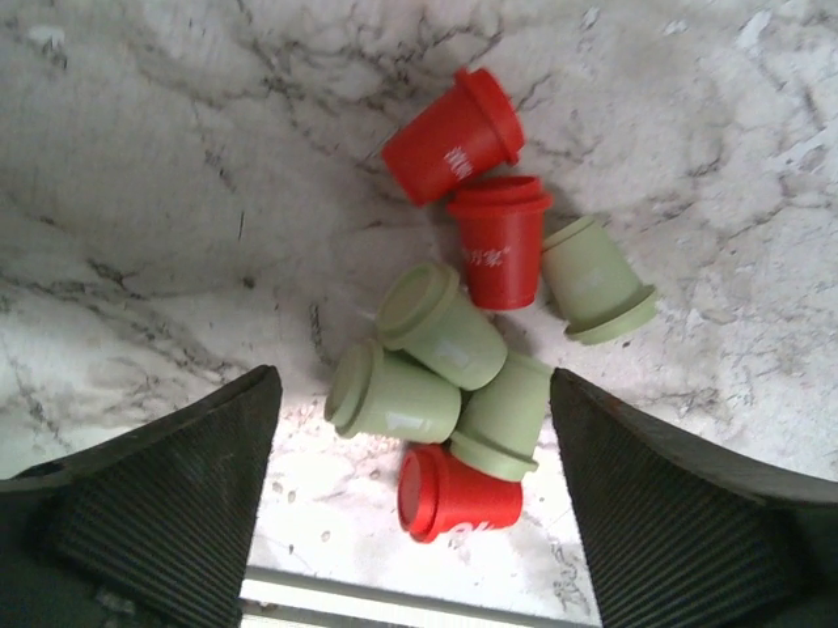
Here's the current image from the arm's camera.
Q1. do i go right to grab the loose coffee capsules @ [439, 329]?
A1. Yes.

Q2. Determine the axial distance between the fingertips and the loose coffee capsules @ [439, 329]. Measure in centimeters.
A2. Approx. 2.4 cm.

